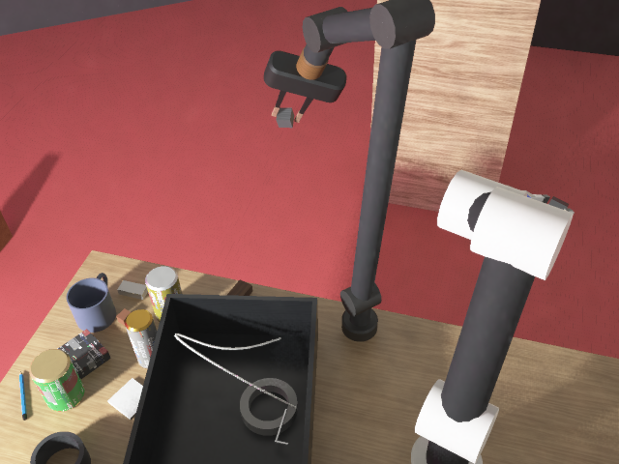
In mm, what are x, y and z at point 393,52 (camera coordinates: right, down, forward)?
(109, -233, 882)

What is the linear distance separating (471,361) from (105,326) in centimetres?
80.8

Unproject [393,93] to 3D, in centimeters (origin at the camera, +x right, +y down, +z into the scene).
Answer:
(11.5, -19.1, 93.1)

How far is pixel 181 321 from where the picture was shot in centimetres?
139.9

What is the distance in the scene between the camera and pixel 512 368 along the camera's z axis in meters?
1.348

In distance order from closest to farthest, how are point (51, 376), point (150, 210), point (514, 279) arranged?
point (514, 279) < point (51, 376) < point (150, 210)

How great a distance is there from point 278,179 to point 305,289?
0.611 m

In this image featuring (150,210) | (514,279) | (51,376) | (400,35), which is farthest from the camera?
(150,210)

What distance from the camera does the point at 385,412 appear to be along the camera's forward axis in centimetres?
128.8

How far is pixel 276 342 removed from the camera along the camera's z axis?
140.3 centimetres

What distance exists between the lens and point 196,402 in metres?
1.310

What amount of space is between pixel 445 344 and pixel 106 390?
26.98 inches

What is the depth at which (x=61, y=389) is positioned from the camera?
1.256 m

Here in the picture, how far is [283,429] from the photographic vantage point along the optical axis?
1.259 m

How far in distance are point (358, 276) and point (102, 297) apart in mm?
586

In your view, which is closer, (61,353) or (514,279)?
(514,279)

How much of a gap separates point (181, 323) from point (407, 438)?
50.9 cm

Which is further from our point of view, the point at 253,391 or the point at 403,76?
the point at 253,391

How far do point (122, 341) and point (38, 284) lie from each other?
3.955 ft

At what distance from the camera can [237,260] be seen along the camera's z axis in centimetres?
252.5

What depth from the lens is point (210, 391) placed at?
4.348 ft

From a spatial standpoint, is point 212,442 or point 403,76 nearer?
point 403,76

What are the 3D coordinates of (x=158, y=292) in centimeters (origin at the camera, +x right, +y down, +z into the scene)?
(-30.4, 12.1, 136.3)
